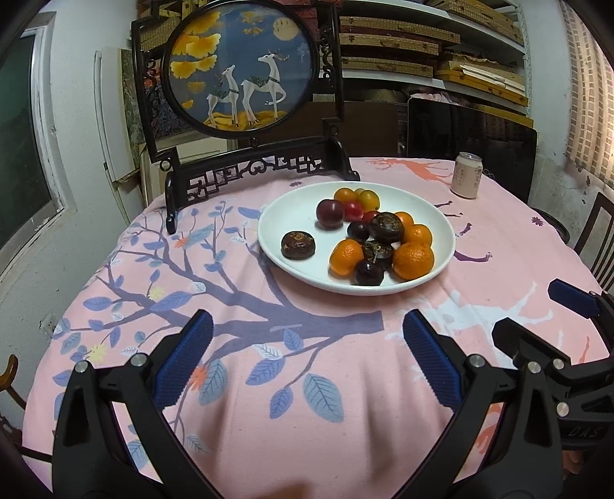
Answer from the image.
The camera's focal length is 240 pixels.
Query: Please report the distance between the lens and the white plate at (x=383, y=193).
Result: 380 mm
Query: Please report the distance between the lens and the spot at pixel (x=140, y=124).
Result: 1070 mm
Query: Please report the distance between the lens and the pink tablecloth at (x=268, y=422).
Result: 136 mm
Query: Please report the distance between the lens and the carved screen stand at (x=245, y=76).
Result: 345 mm
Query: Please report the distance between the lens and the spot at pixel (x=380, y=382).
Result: 159 mm
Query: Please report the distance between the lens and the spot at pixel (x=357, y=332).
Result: 201 mm
